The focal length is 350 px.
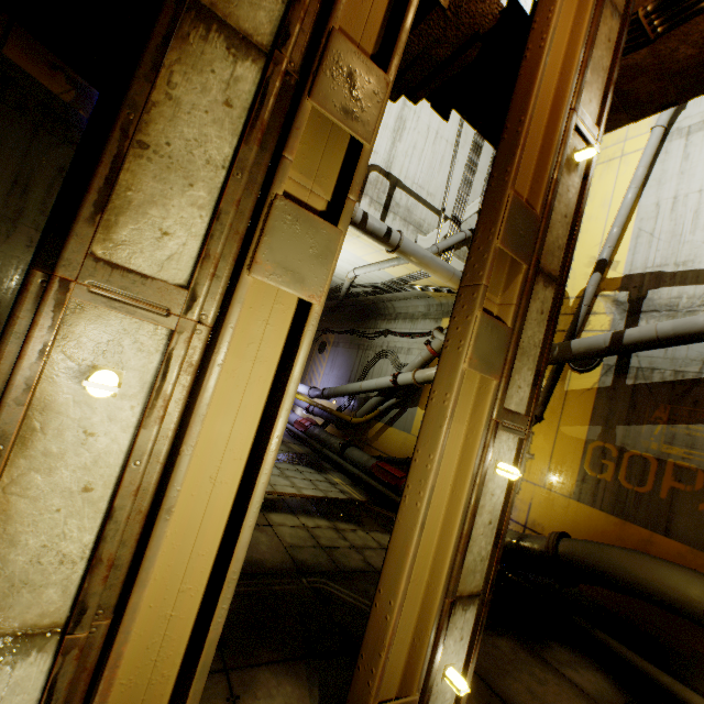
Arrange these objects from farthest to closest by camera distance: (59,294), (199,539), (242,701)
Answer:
1. (242,701)
2. (199,539)
3. (59,294)

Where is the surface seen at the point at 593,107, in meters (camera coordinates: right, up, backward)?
(2.46, 2.49, -3.59)

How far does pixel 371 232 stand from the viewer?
850 centimetres

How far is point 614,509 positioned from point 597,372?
3.02 m

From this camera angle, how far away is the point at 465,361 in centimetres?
274

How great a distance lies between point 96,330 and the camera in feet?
5.22

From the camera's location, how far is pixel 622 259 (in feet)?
28.6

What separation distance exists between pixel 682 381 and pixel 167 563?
924 cm

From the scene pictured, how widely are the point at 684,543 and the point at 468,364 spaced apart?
7.13 m

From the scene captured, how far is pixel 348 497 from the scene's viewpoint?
32.2ft

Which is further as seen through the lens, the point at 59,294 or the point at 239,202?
the point at 239,202

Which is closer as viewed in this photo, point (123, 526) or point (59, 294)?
point (59, 294)

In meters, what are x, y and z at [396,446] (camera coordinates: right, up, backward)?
(1.67, -3.53, -13.23)

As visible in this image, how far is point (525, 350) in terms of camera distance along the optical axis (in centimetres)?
326

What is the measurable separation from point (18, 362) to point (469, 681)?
402cm

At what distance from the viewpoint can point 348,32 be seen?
223cm

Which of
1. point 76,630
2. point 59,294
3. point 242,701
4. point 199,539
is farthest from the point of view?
point 242,701

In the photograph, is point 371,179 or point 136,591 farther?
point 371,179

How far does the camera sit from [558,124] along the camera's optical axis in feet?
10.5

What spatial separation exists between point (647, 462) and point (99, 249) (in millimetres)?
9434

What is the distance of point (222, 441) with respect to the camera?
6.56 feet

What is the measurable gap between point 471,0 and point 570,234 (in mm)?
2741

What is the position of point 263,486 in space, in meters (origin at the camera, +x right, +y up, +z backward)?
(-0.49, -0.75, -1.96)
